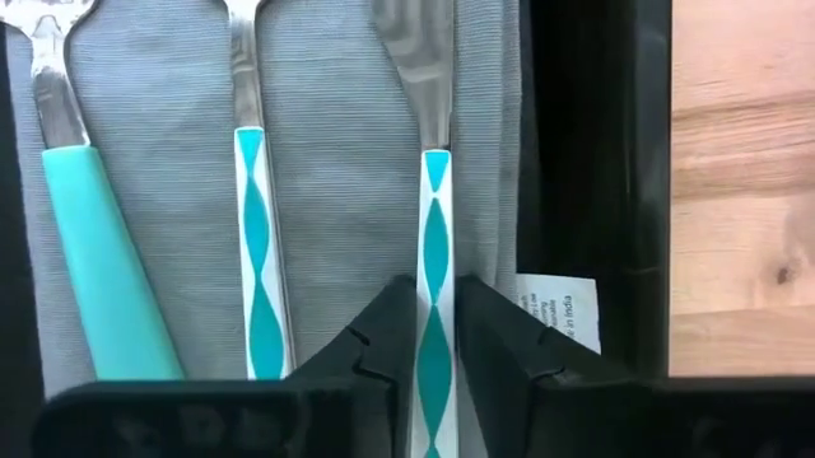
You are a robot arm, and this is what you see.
**Question:** A list of the two items meant to run from left to right was accidentally written right to left. Which item heads that mistaken list, the patterned teal-and-white handle located at (257, 242) or the knife located at (433, 256)?
**Answer:** The knife.

**Question:** Which of the knife located at (433, 256) or the patterned teal-and-white handle located at (257, 242) could be slid right, as the camera sees it, without getting any closer to the other?
**Answer:** The knife.

